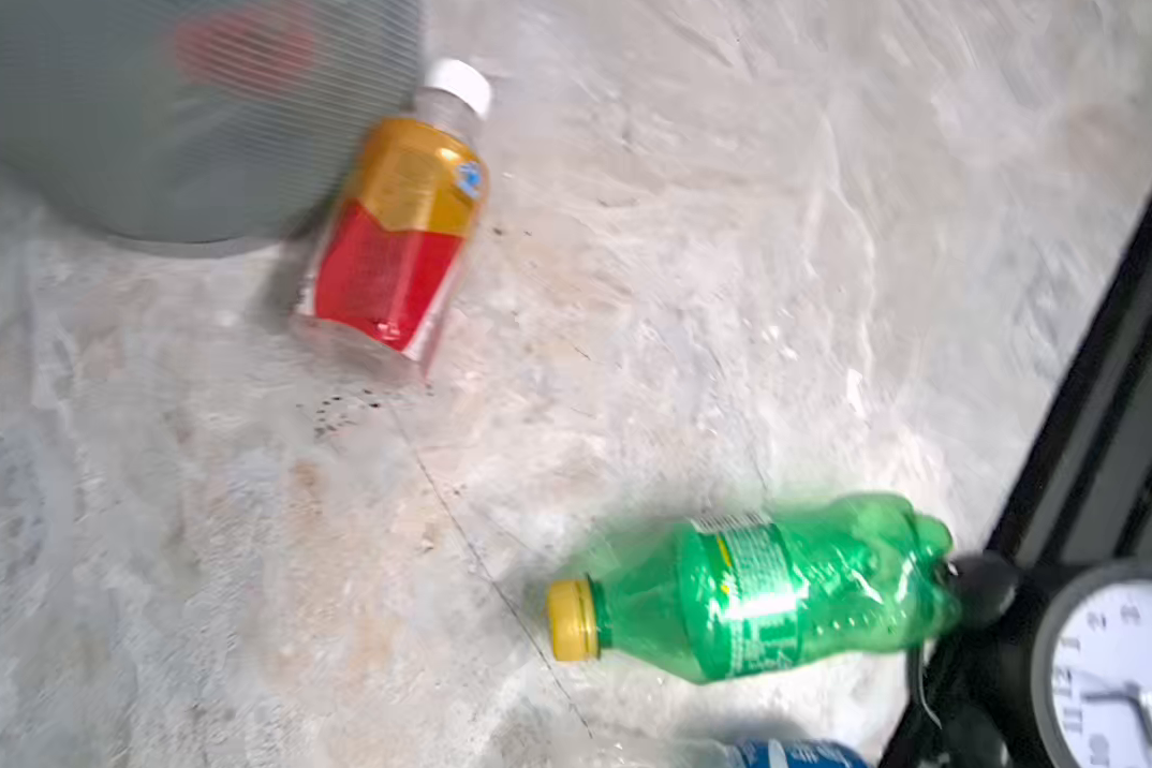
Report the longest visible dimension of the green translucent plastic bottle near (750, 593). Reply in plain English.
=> The actual length of the green translucent plastic bottle near (750, 593) is close to 15.4 cm.
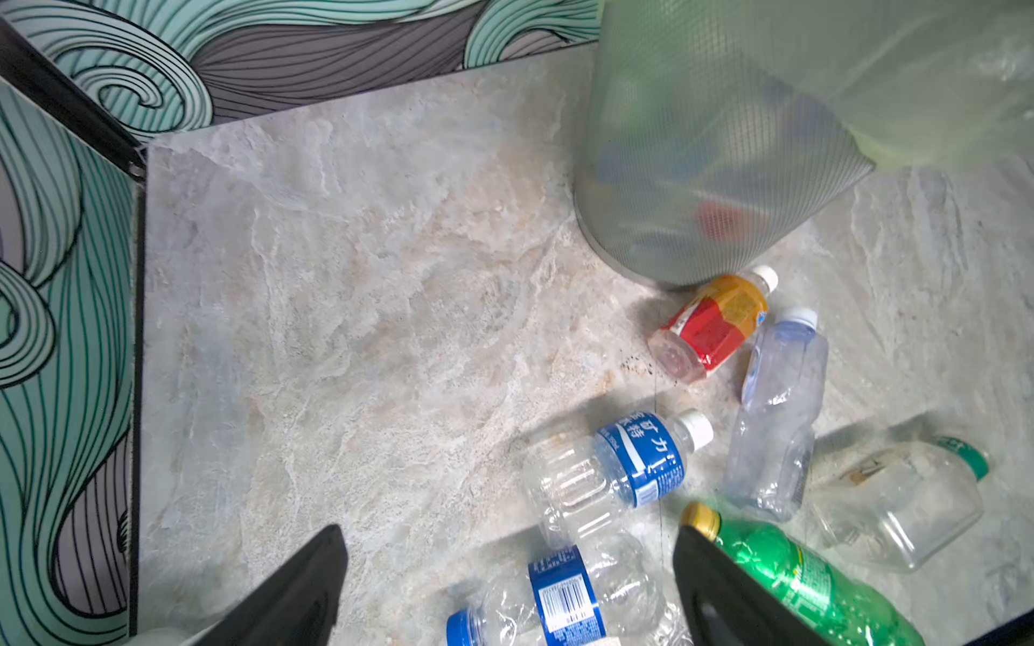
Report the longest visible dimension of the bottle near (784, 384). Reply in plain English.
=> The actual length of the bottle near (784, 384) is close to 18.4 cm.
